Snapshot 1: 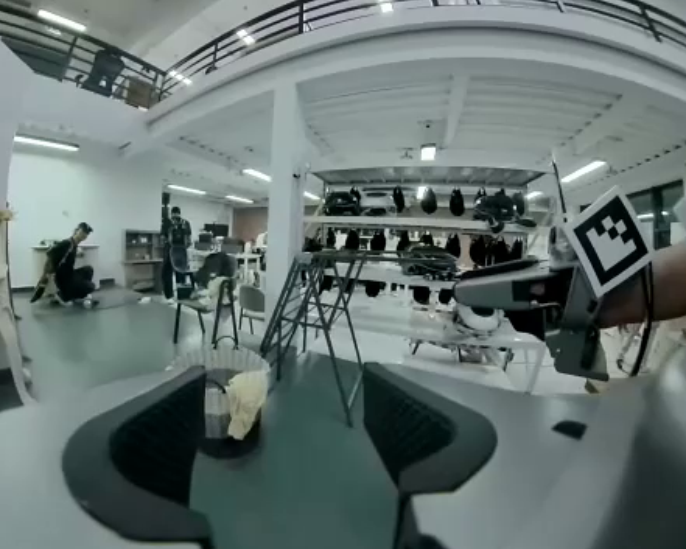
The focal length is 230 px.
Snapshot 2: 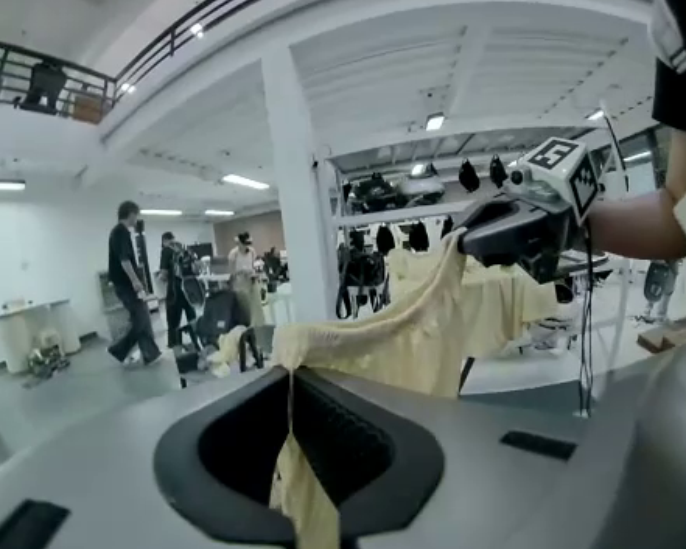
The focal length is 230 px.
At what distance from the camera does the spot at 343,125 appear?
9.6 ft.
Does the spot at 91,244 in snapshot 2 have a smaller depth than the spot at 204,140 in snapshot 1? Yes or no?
Yes.
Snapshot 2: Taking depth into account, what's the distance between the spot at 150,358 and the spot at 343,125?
12.5 ft.
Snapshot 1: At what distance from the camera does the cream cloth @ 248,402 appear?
2.5 ft.
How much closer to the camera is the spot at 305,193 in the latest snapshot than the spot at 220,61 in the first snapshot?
2.7 ft.
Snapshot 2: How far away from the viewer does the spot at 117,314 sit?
8.6 ft.
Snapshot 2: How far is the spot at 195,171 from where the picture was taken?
10.2 ft.
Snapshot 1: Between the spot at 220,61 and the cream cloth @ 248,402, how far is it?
12.5 ft.
